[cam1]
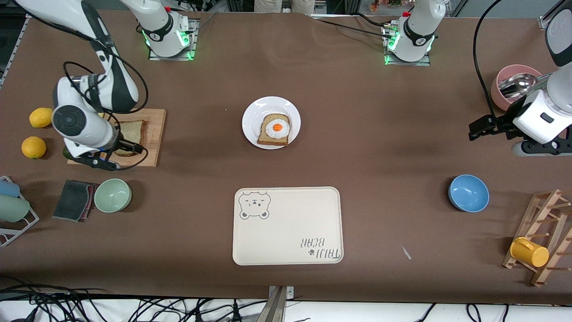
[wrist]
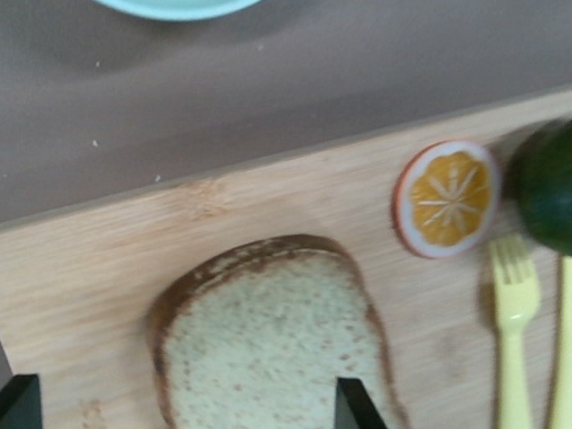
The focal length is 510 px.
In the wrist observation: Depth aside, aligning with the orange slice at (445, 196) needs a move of 0.117 m to the right and 0.054 m up.
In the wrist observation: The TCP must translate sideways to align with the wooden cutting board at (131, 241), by 0.029 m to the left.
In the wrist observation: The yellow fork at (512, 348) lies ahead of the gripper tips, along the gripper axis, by 0.109 m.
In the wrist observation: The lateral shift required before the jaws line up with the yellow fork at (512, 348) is 0.169 m to the right.
